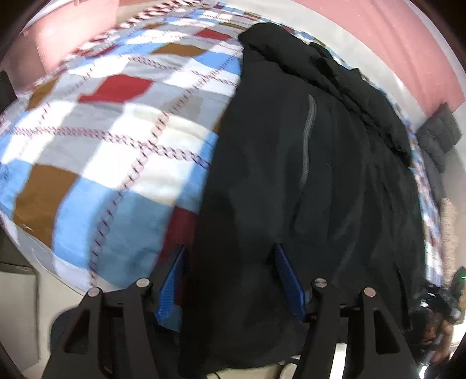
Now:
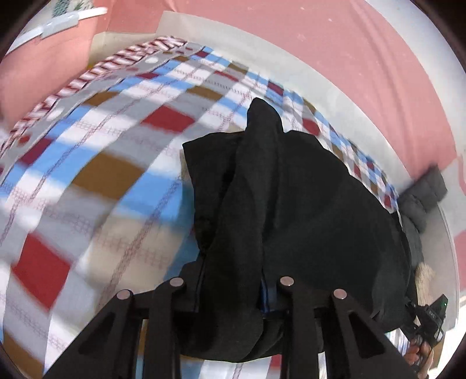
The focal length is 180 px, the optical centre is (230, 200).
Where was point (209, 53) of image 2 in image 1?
[224, 6]
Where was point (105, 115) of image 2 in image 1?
[162, 32]
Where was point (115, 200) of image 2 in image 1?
[190, 58]
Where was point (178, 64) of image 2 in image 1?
[204, 11]
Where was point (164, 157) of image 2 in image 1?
[218, 47]
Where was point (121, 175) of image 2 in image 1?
[191, 50]
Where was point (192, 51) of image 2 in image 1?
[209, 5]
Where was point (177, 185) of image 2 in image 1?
[232, 58]
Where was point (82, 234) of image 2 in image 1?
[166, 69]
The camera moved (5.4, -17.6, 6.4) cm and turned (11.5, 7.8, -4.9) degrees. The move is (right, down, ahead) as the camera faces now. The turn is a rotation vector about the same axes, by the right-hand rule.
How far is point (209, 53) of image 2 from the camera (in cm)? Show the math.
In image 1: (224, 6)
Lens distortion: too large to triangulate
Depth: about 48.9 cm
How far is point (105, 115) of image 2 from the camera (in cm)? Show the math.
In image 1: (162, 32)
Lens distortion: too large to triangulate
Depth: about 21.0 cm
